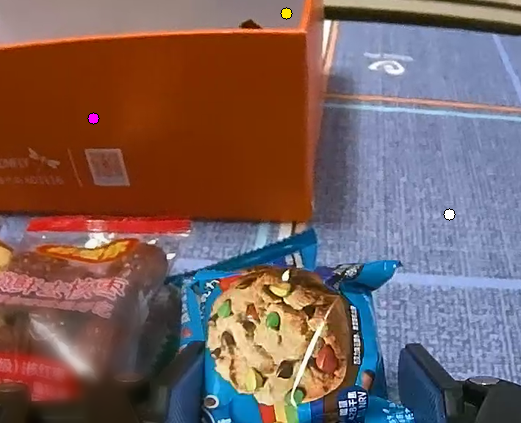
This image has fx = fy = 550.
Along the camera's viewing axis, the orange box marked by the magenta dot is 24.0cm out.
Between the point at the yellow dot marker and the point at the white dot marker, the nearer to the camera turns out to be the point at the white dot marker.
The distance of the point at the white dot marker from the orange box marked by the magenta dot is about 17.8cm.
